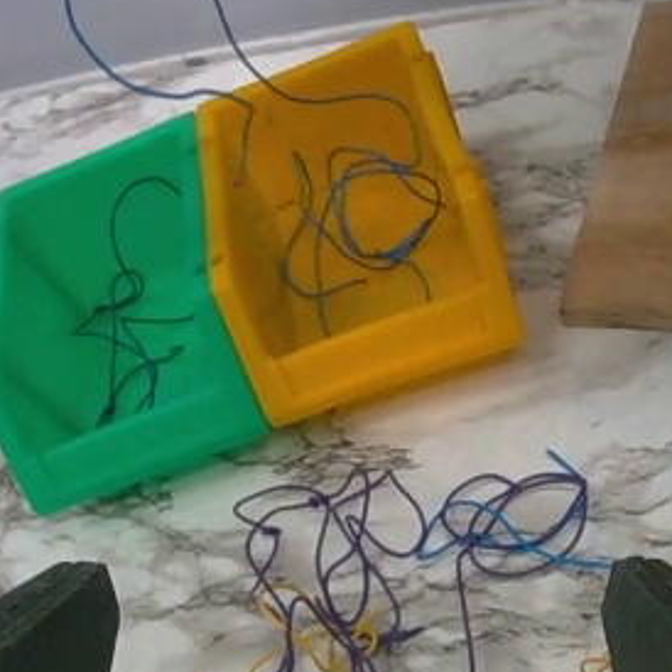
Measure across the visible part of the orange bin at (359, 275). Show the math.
Actual size ≈ 12.3 cm
Edges: (212, 284), (481, 177)
Size in pixels = sqrt((481 - 212)^2 + (284 - 177)^2) = 289 px
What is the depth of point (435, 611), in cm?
38.6
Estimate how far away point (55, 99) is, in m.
0.720
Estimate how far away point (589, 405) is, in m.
0.415
